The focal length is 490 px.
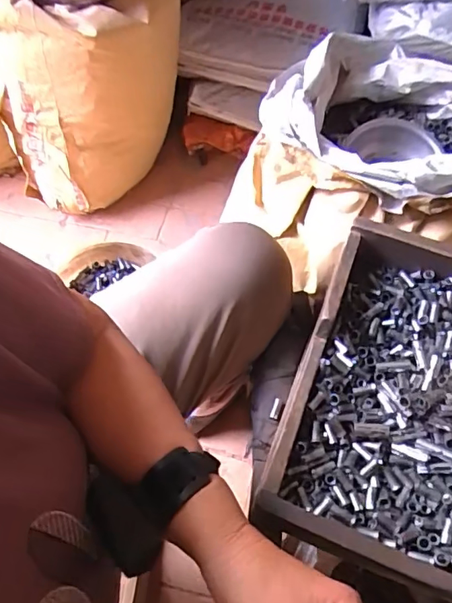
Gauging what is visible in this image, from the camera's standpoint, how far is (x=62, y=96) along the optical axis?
0.850 metres

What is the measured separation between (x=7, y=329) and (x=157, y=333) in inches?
9.48

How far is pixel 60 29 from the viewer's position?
2.451 ft

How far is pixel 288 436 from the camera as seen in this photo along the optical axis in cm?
48.8

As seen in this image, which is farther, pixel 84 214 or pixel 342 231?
pixel 84 214

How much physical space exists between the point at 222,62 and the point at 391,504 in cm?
91.6

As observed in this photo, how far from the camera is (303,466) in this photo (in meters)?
0.502

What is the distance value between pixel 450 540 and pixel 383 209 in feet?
1.399

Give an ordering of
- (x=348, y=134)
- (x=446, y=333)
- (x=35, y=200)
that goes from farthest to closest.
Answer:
(x=35, y=200) → (x=348, y=134) → (x=446, y=333)

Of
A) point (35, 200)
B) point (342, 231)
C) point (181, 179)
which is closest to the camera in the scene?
point (342, 231)

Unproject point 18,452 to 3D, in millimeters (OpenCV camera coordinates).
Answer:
(-126, 92, 287)

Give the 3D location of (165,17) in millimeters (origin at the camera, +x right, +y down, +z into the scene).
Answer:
(-101, -465, 816)

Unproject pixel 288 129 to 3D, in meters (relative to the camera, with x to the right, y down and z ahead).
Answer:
(0.087, -0.240, 0.701)

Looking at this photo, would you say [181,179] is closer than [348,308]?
No

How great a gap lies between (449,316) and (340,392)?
163mm

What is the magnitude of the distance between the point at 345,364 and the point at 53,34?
65.5 cm

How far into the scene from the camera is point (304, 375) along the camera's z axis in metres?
0.539

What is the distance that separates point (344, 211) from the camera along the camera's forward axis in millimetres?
693

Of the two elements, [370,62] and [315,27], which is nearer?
[370,62]

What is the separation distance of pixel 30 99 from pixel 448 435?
32.61 inches

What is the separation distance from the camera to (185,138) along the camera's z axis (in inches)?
47.88

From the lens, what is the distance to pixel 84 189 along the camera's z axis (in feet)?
3.419

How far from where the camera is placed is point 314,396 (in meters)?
0.530
